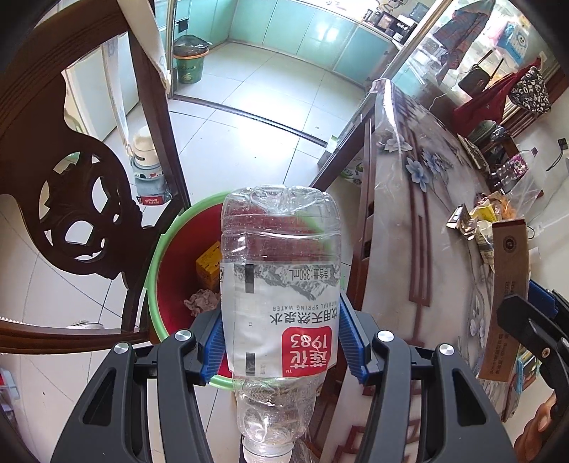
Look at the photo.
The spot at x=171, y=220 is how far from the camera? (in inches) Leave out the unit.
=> 16.9
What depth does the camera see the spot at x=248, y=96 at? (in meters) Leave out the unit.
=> 1.329
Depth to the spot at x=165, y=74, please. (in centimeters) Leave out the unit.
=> 20.3
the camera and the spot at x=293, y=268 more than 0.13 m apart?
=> no
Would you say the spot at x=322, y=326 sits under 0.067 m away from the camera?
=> no
